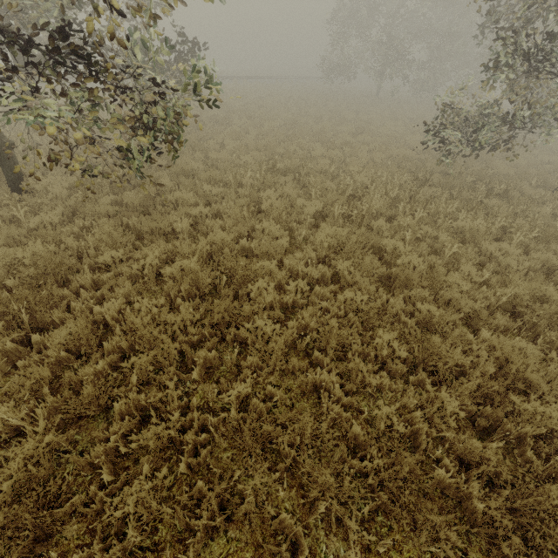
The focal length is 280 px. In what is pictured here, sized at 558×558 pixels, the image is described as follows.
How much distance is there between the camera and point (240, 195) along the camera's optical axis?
8008 millimetres

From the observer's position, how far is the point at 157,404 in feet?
10.8

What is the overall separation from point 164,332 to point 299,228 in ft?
13.7

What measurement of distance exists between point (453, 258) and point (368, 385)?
3949mm

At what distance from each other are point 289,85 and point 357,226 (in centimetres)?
3345

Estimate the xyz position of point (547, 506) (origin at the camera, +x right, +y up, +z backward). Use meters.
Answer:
(2.67, -2.27, -2.78)

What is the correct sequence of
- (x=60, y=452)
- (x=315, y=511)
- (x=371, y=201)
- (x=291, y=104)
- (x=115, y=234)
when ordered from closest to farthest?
(x=315, y=511) < (x=60, y=452) < (x=115, y=234) < (x=371, y=201) < (x=291, y=104)

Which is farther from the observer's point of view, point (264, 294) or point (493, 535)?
point (264, 294)

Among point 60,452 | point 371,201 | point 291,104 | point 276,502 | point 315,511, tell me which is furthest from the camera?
point 291,104

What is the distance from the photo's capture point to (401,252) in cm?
597

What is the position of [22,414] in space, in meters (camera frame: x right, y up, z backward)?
(-2.89, -1.53, -3.14)

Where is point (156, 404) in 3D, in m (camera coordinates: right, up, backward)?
(-1.50, -1.53, -3.41)

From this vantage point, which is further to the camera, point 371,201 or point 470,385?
point 371,201

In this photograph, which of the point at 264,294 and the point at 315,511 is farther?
the point at 264,294

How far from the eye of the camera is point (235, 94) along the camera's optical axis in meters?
21.8

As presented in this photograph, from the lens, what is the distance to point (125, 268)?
17.0 feet

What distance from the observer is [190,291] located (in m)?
4.93

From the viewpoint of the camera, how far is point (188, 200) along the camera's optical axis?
7.17 meters

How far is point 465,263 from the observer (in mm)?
6020

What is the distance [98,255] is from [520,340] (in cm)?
788

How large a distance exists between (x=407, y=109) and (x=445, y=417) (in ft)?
92.7

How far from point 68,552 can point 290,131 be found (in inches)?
645

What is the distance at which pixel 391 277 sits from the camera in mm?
6031
